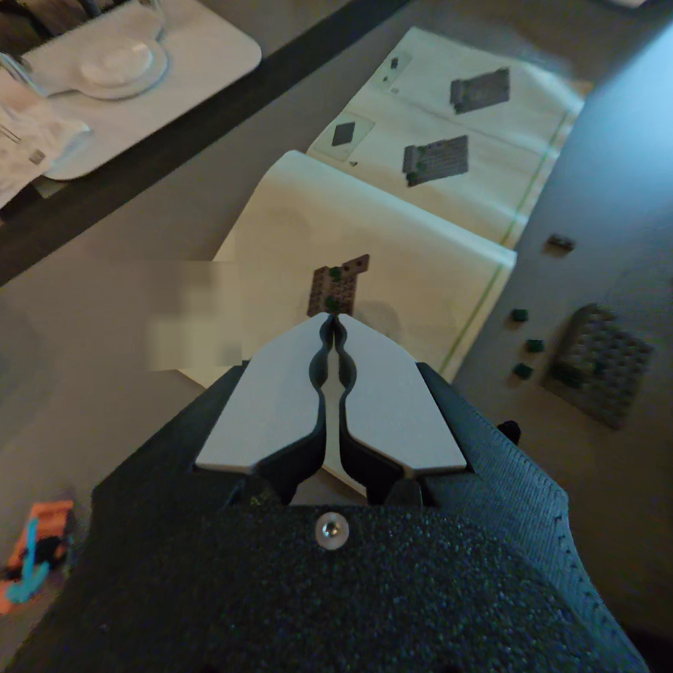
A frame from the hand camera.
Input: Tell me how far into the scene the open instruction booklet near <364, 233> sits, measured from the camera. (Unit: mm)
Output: 189
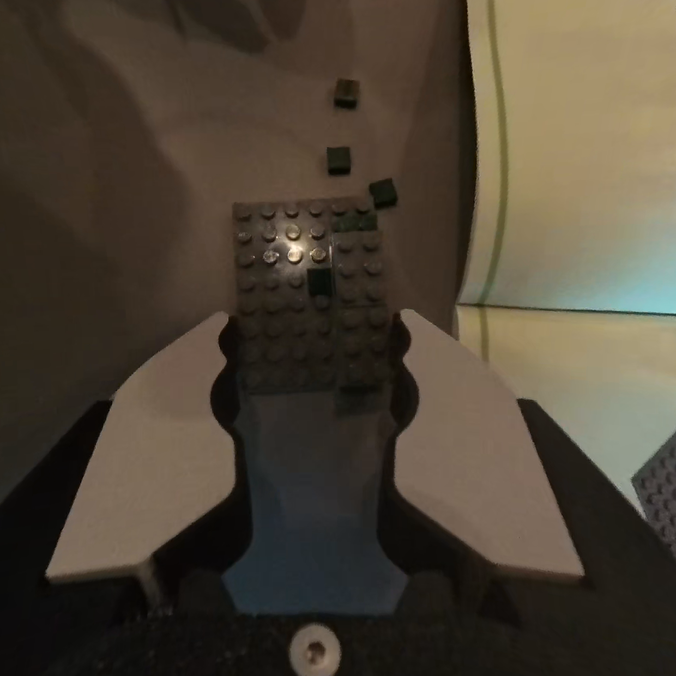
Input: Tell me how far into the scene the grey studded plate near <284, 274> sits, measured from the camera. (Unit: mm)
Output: 147
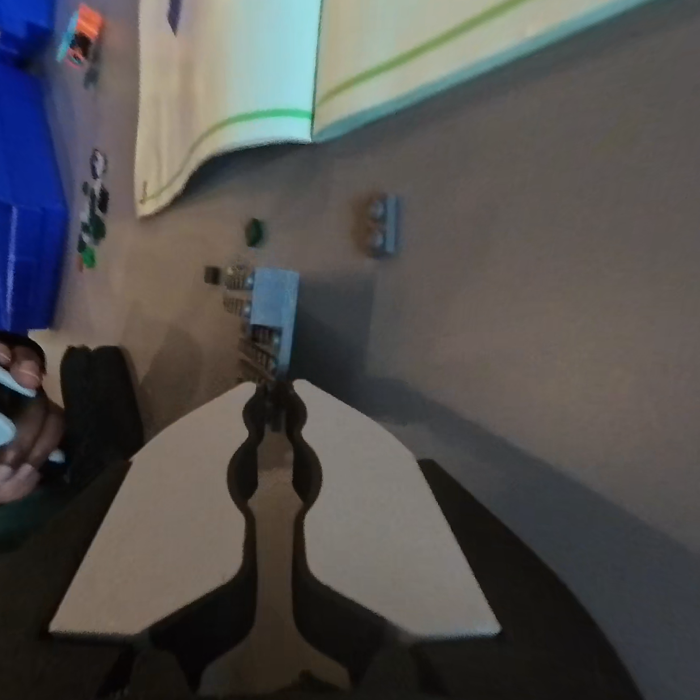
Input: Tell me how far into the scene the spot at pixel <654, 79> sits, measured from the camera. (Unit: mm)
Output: 100
